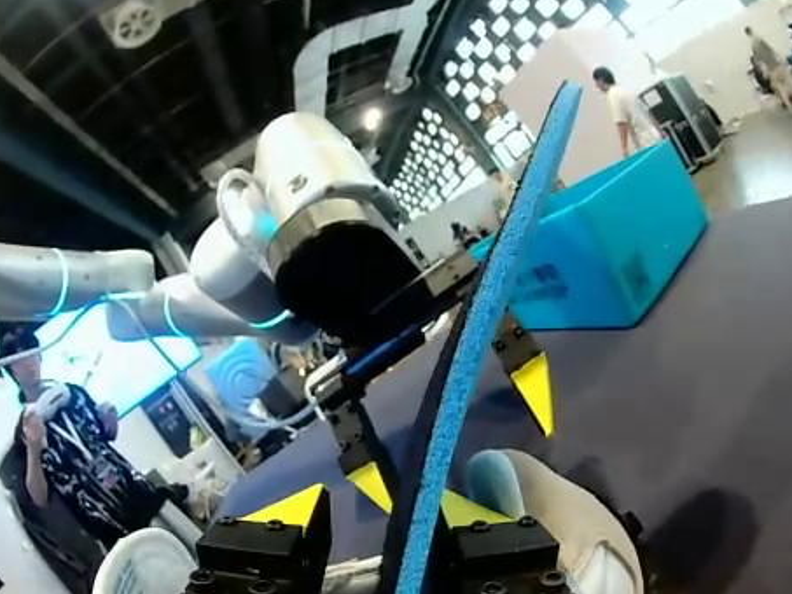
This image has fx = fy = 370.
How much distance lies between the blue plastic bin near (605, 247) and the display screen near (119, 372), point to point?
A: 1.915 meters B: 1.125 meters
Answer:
A
